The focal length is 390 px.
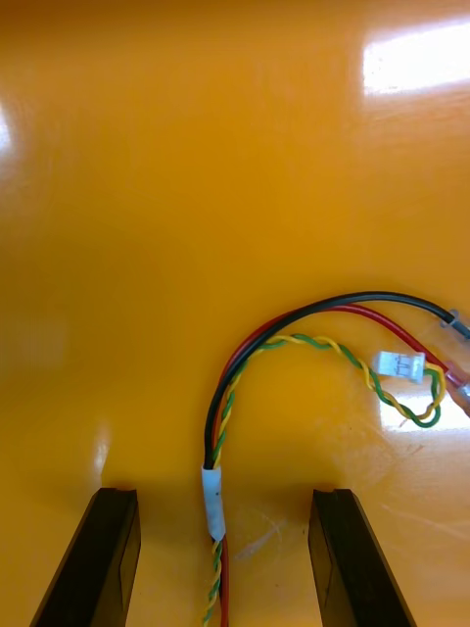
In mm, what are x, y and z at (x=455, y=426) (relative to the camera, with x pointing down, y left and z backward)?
(28, -57, -95)

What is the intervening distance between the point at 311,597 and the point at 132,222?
0.122 meters

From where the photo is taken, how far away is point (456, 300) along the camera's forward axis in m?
0.083

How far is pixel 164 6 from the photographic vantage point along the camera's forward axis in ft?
0.210

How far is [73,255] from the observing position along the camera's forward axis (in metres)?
0.079

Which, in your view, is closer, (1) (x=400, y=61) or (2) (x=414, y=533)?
(1) (x=400, y=61)

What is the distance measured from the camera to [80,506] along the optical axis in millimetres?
104

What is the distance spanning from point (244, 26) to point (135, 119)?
0.95 inches

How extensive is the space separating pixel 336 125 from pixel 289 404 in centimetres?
6.0

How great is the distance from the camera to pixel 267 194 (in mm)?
75

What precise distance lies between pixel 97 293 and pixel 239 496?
0.065 meters

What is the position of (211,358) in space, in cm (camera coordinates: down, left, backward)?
(1.0, 0.4, -8.8)

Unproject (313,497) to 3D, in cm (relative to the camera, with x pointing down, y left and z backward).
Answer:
(4.7, -2.2, -9.9)

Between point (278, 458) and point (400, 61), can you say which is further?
point (278, 458)

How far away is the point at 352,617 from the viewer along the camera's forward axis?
0.226ft

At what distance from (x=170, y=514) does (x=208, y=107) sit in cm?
10.0

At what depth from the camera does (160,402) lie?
9.2 cm

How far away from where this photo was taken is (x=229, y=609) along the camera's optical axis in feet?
0.393

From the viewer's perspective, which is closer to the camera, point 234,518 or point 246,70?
point 246,70

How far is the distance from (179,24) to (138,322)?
0.056 metres

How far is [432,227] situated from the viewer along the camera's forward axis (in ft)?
0.254
